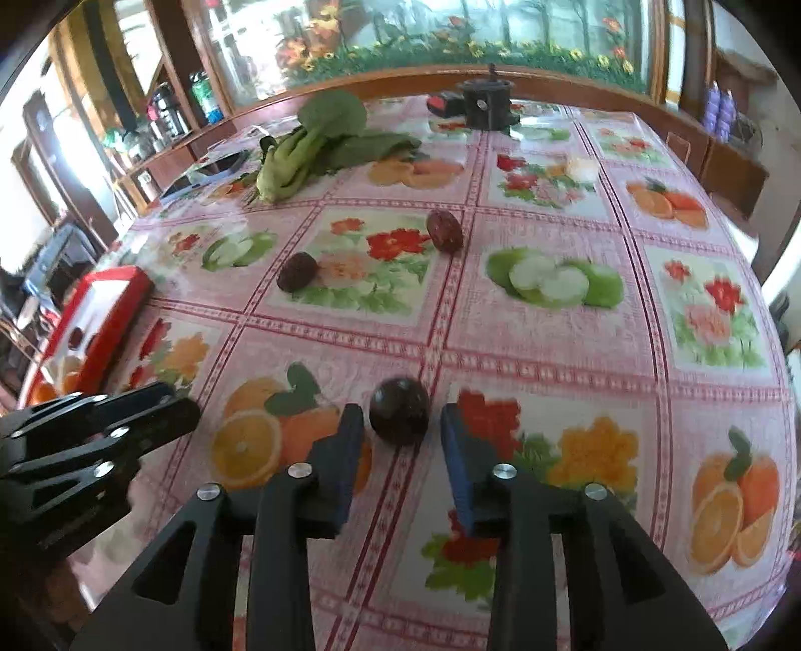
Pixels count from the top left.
object width the round dark fruit at pixel (399, 403) ... 0.9 inches
camera depth of the orange at pixel (246, 448) ... 5.2 inches
depth of the round dark fruit at pixel (399, 403) ... 4.6 inches
